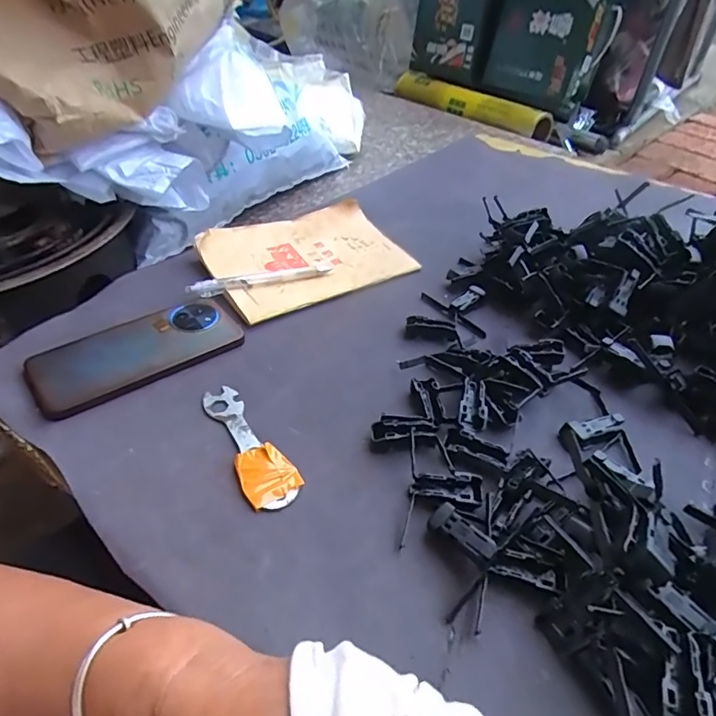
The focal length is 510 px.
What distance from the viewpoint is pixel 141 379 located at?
1.359 feet

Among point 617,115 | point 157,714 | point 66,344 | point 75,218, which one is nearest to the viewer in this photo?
point 157,714

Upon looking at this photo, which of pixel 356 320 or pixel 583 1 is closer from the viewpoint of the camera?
pixel 356 320

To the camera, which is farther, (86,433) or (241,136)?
(241,136)

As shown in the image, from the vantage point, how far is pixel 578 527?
303 mm

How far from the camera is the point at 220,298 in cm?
50.4

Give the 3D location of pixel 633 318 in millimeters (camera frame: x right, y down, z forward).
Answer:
(256, -37, 471)

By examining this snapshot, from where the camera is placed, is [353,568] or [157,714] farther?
[353,568]

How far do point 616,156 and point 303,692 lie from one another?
1.270 metres

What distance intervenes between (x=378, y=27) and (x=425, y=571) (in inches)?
52.19

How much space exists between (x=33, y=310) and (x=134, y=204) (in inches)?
6.29

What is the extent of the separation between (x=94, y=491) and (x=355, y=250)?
14.64 inches

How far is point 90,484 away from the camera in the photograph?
1.107 ft

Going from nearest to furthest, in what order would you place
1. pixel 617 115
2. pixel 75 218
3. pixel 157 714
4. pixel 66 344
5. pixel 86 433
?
pixel 157 714 → pixel 86 433 → pixel 66 344 → pixel 75 218 → pixel 617 115

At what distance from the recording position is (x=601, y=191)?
2.607 feet

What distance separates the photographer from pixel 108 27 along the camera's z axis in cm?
47.4

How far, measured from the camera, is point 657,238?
1.583 ft

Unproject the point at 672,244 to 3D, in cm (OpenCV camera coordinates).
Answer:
(30.0, -10.8, 48.2)

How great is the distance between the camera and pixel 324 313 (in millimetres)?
501

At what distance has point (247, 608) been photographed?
291 mm

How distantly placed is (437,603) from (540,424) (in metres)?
0.172

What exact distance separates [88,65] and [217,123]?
139 mm

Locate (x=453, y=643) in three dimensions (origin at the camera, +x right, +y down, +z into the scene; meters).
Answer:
(0.053, 0.160, 0.283)
